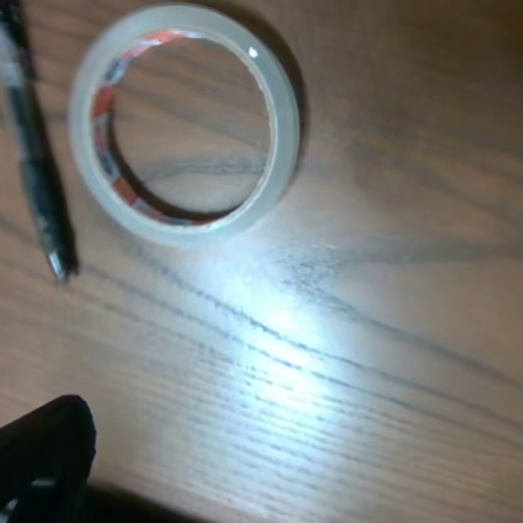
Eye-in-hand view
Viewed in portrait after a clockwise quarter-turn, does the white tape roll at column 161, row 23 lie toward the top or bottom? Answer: top
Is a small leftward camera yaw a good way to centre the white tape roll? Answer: yes
